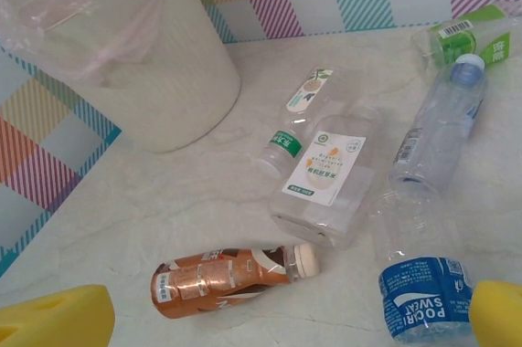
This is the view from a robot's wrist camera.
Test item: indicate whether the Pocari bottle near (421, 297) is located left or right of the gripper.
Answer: right
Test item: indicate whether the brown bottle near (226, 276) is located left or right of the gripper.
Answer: left
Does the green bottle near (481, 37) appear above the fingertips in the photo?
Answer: yes
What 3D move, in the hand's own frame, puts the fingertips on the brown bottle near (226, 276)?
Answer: 5.8 cm left, 17.0 cm down, 19.0 cm forward
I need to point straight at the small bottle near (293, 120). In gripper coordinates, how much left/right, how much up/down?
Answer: 0.8 cm right, 7.2 cm down
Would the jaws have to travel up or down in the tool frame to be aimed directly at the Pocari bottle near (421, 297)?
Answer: down
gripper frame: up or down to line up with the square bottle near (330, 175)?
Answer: down
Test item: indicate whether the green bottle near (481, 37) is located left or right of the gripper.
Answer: right
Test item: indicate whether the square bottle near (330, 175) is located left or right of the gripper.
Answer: right
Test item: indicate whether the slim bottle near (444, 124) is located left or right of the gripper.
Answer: right
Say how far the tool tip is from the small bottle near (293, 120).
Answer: approx. 35.9 cm
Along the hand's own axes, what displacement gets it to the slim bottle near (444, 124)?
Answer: 15.4 cm right, 4.6 cm down, 26.6 cm forward
